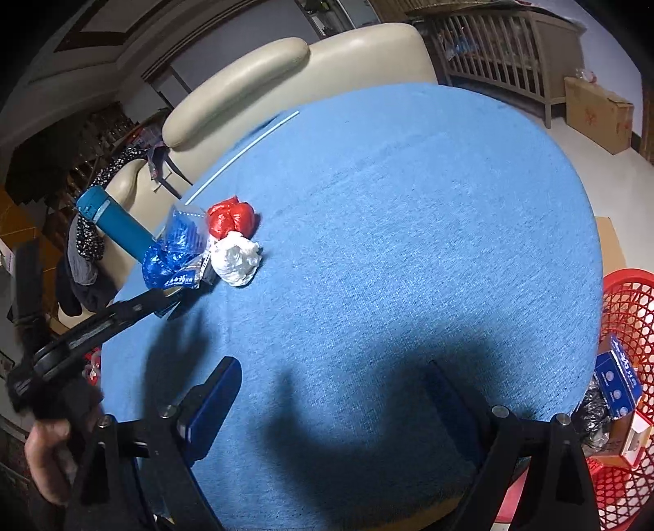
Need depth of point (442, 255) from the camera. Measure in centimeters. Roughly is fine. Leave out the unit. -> 15
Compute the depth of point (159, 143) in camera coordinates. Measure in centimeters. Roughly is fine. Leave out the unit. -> 57
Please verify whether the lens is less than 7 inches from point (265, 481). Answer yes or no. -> yes
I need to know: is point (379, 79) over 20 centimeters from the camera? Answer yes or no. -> yes
